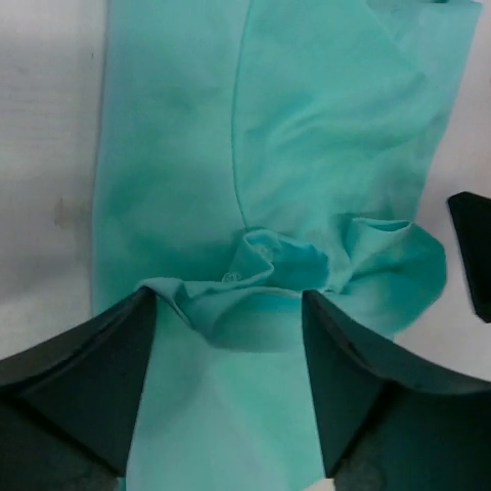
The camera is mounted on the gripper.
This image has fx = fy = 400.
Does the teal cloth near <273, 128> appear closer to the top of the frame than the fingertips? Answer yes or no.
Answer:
yes
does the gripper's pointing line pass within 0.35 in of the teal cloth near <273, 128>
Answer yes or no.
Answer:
no
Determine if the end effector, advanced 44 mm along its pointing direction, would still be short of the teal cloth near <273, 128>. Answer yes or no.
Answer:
yes
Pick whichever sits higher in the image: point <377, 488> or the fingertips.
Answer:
the fingertips
